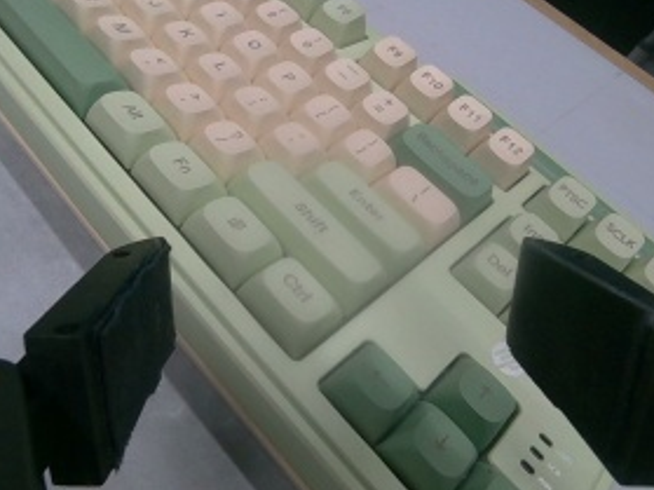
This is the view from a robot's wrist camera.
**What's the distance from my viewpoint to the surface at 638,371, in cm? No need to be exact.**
7 cm.

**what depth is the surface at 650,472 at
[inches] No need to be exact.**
Approximately 3 in.

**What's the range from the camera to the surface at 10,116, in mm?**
It's about 152 mm away.

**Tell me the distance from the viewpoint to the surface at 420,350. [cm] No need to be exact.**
That's 13 cm.

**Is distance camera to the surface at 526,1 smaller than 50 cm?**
Yes.

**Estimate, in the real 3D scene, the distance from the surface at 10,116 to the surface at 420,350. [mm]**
About 140 mm, straight-line.

